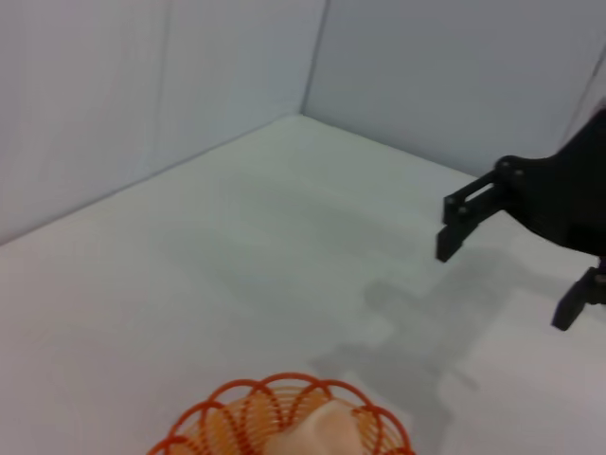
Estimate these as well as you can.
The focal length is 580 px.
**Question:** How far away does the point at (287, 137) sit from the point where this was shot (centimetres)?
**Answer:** 82.7 centimetres.

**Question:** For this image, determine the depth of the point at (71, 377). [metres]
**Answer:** 0.371 metres.

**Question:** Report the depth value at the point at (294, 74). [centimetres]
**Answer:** 85.2 centimetres.

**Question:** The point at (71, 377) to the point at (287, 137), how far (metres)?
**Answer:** 0.525 metres.

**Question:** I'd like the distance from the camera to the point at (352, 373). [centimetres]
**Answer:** 43.5 centimetres.

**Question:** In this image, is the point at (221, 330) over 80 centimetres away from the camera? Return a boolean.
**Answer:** False

